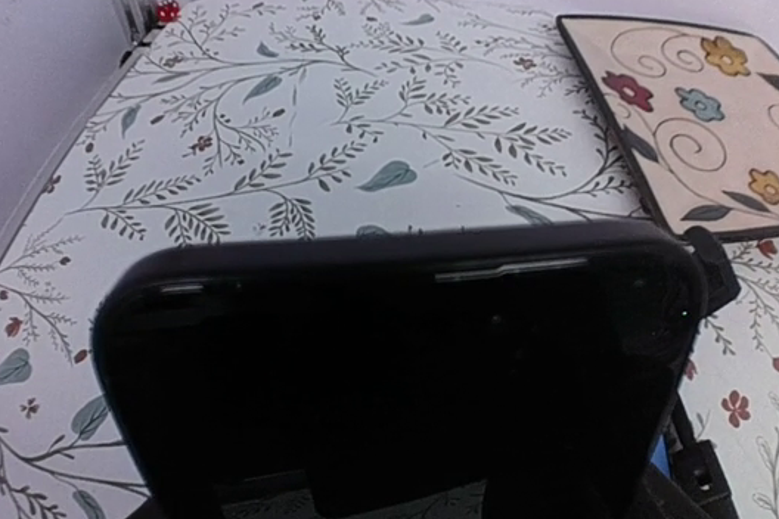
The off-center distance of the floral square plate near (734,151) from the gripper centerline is 20.2 centimeters to the right.
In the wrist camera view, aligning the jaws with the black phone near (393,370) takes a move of 0.3 centimeters to the left and 4.8 centimeters up.
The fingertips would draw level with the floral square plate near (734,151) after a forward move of 20.5 centimeters.
